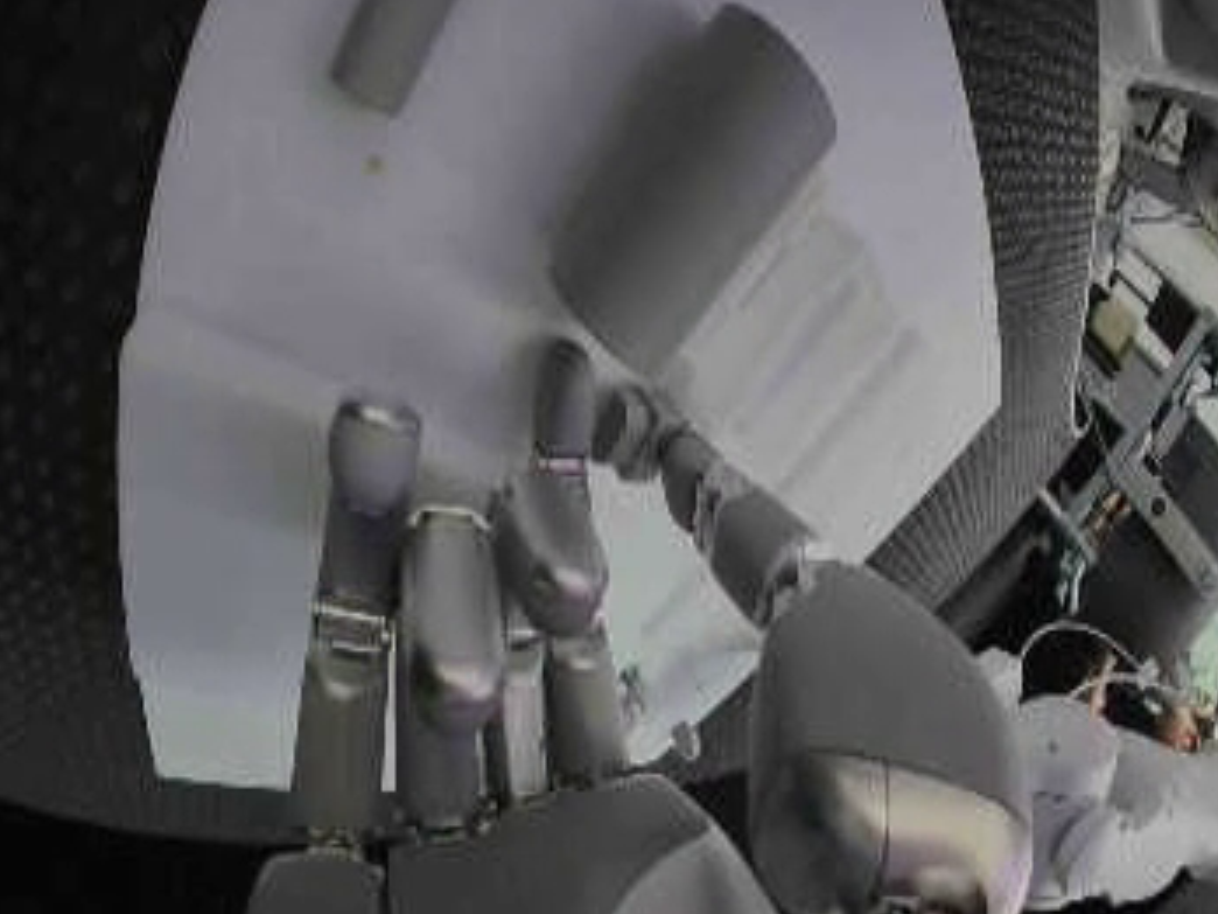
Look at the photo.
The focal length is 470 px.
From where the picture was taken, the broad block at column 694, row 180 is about 8 centimeters away.
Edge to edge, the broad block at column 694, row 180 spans 3 centimeters.
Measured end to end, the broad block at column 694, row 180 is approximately 6 centimeters.
